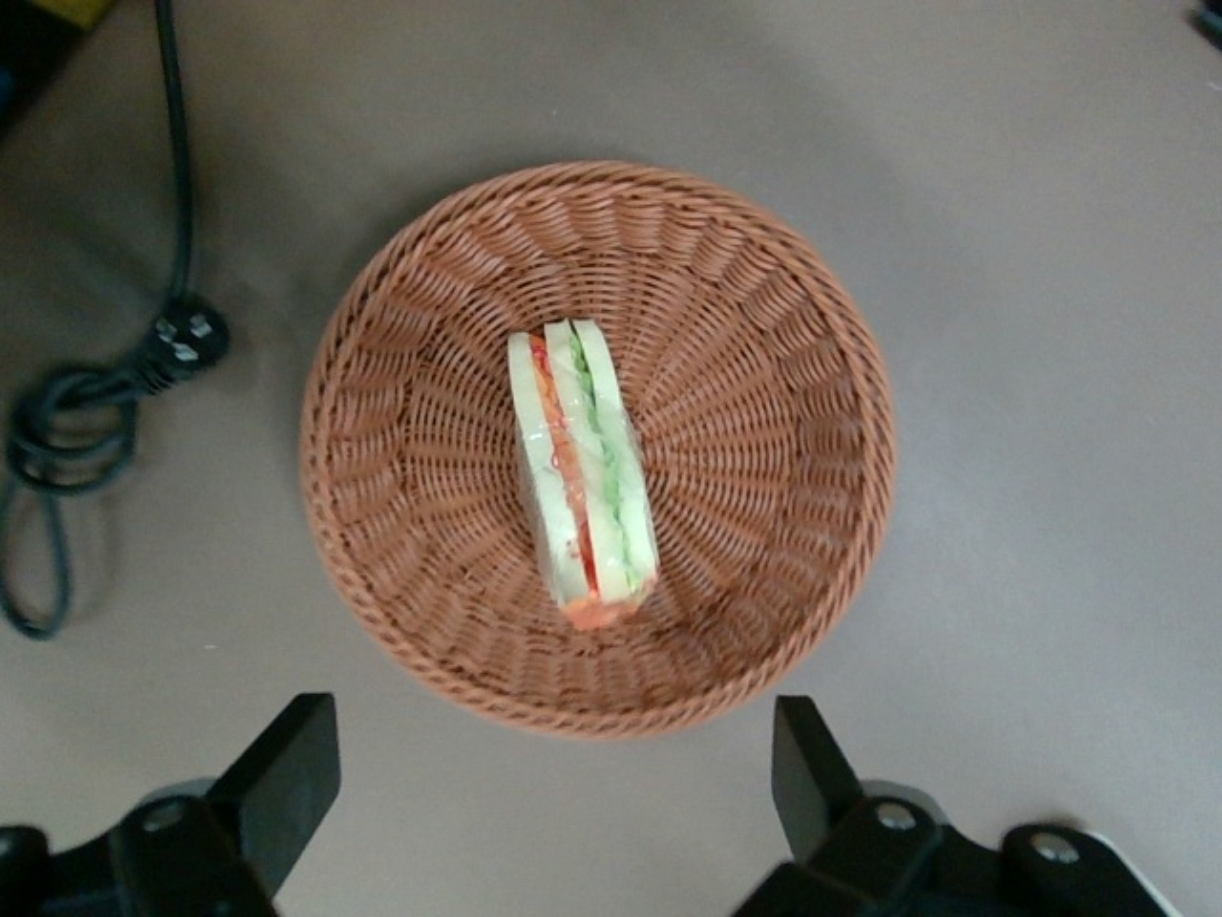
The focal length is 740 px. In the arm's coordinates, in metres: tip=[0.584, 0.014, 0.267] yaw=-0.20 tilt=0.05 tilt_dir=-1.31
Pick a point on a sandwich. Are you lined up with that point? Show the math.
Sandwich: pixel (583, 478)
Spot straight below the gripper: (576, 516)
Gap right in the image ≈ 0.002 m
Gap up in the image ≈ 0.014 m
Image right, in the arm's axes = (cos(yaw), sin(yaw)) = (cos(-0.20), sin(-0.20)) = (0.980, -0.199)
Image up, in the arm's axes = (-sin(yaw), cos(yaw)) = (0.199, 0.980)
Move = gap right × image right + gap up × image up = 0.002 × (0.980, -0.199) + 0.014 × (0.199, 0.980) = (0.005, 0.013) m
New position = tip + move = (0.584, 0.014) + (0.005, 0.013) = (0.589, 0.027) m
Distance to move = √(0.005² + 0.013²) = 0.014 m
Lined up (within 0.02 m)? 0.014 < 0.02, so yes
